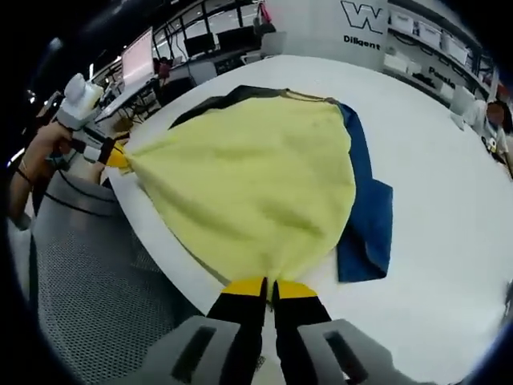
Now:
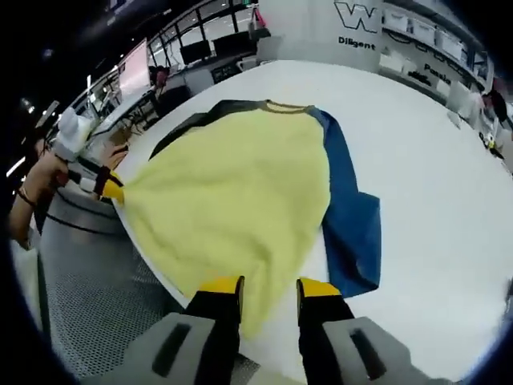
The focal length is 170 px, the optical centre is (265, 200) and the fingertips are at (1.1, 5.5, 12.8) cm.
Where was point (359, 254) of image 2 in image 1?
[369, 239]
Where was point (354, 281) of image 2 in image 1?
[363, 266]
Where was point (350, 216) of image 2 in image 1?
[363, 201]
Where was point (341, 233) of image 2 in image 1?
[354, 217]
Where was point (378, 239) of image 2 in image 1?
[389, 226]
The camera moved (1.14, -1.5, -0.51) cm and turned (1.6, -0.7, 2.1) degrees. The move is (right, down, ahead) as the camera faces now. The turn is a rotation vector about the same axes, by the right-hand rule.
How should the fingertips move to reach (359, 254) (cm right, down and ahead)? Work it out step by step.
In image 1: (369, 239)
Lens distortion: too large to triangulate
Depth by eye: about 15.5 cm
Right of the camera: about 10.1 cm
Down from the camera: about 5.8 cm
From the fingertips = (right, down, depth) - fingertips = (10.1, 5.8, 15.5) - (1.1, 5.5, 12.8) = (9.0, 0.3, 2.7) cm
Between the fingers? no
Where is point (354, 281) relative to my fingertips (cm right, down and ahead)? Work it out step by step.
In image 1: (363, 266)
Lens distortion: too large to triangulate
Depth by eye: about 14.3 cm
Right of the camera: about 9.2 cm
Down from the camera: about 8.3 cm
From the fingertips = (right, down, depth) - fingertips = (9.2, 8.3, 14.3) - (1.1, 5.5, 12.8) = (8.1, 2.8, 1.5) cm
Between the fingers? no
